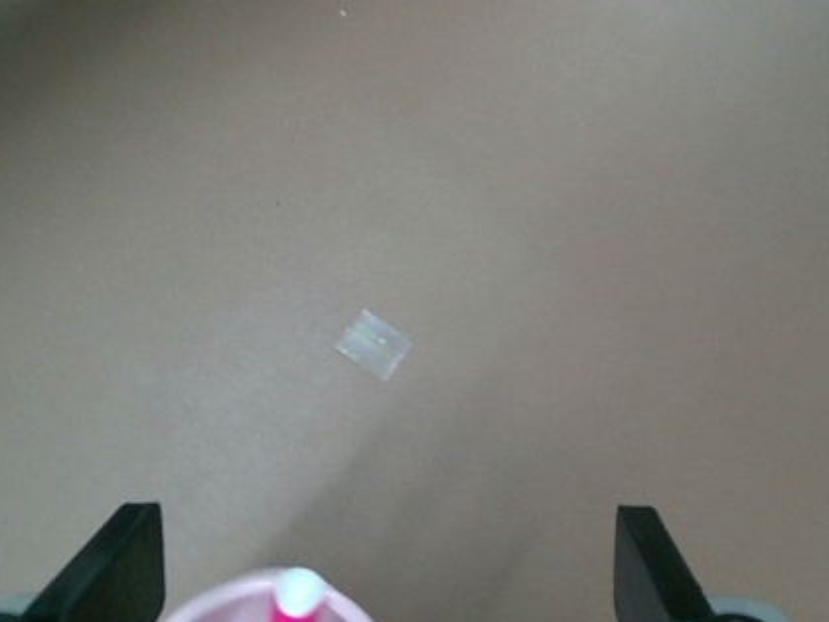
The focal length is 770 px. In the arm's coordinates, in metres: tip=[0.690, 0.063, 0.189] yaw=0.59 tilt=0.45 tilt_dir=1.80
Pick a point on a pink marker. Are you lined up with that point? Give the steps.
Pink marker: at (301, 591)
Where the gripper would land: (348, 506)
Gap right in the picture ≈ -0.019 m
Gap up in the picture ≈ -0.022 m
Picture right, in the arm's axes = (cos(yaw), sin(yaw)) = (cos(0.59), sin(0.59)) = (0.831, 0.556)
Picture up, in the arm's axes = (-sin(yaw), cos(yaw)) = (-0.556, 0.831)
Move = gap right × picture right + gap up × picture up = -0.019 × (0.831, 0.556) + (-0.022) × (-0.556, 0.831) = (-0.004, -0.029) m
New position = tip + move = (0.690, 0.063) + (-0.004, -0.029) = (0.686, 0.034) m
Distance to move = √((-0.004)² + (-0.029)²) = 0.029 m
Lined up (within 0.02 m)? 0.029 ≥ 0.02, so no
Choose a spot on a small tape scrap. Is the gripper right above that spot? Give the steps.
Small tape scrap: at (370, 340)
Where the gripper would land: (348, 506)
Gap right in the picture ≈ 0.009 m
Gap up in the picture ≈ 0.076 m
Picture right, in the arm's axes = (cos(yaw), sin(yaw)) = (cos(0.59), sin(0.59)) = (0.831, 0.556)
Picture up, in the arm's axes = (-sin(yaw), cos(yaw)) = (-0.556, 0.831)
Move = gap right × picture right + gap up × picture up = 0.009 × (0.831, 0.556) + 0.076 × (-0.556, 0.831) = (-0.035, 0.068) m
New position = tip + move = (0.690, 0.063) + (-0.035, 0.068) = (0.655, 0.131) m
Distance to move = √((-0.035)² + 0.068²) = 0.076 m
Lined up (within 0.02 m)? 0.076 ≥ 0.02, so no
